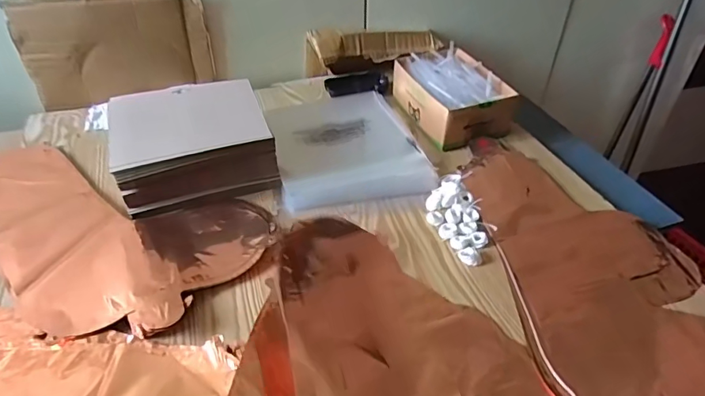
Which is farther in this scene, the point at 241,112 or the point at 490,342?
the point at 241,112

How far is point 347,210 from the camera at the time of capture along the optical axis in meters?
0.598

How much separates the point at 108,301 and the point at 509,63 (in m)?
1.022

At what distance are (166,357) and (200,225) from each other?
0.597 ft

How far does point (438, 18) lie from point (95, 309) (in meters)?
1.015

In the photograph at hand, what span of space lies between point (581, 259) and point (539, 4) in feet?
2.403

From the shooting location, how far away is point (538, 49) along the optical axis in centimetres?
109.5

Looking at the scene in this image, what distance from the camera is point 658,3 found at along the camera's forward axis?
3.502ft

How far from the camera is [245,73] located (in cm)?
119.4

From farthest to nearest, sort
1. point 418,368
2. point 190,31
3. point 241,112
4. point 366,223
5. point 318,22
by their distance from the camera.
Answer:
1. point 318,22
2. point 190,31
3. point 241,112
4. point 366,223
5. point 418,368

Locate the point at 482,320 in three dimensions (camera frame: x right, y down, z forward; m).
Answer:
(0.133, 0.126, 0.474)

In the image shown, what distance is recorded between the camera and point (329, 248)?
1.644 ft

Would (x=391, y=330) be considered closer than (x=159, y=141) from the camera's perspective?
Yes

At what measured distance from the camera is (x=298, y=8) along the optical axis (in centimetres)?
111.8

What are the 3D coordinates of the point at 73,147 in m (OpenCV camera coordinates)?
(-0.430, -0.078, 0.715)

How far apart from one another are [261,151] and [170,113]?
15.2cm

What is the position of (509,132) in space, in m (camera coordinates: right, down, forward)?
(0.249, -0.105, 0.737)

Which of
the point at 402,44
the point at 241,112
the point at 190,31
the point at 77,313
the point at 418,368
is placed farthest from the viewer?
the point at 402,44

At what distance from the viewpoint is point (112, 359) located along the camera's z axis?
17.17 inches

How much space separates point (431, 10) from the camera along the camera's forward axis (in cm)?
116.3

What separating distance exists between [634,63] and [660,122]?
250mm

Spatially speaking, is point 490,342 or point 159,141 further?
point 159,141

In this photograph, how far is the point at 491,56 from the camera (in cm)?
116.6
